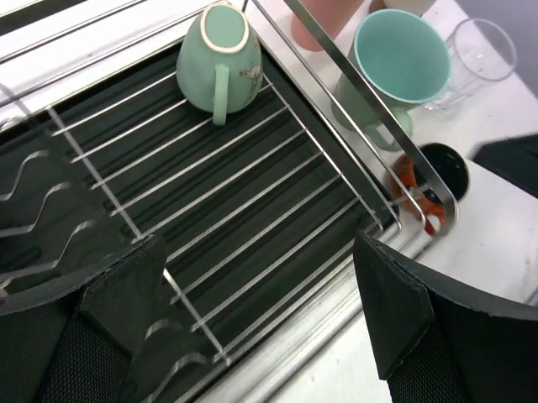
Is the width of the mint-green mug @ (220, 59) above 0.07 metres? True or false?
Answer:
true
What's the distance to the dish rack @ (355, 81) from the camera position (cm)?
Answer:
about 26.8 centimetres
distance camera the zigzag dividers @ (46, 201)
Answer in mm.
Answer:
about 303 millimetres
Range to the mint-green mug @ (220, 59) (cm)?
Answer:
about 27.3 centimetres
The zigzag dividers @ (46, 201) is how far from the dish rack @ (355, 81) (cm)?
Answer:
about 29.8 centimetres
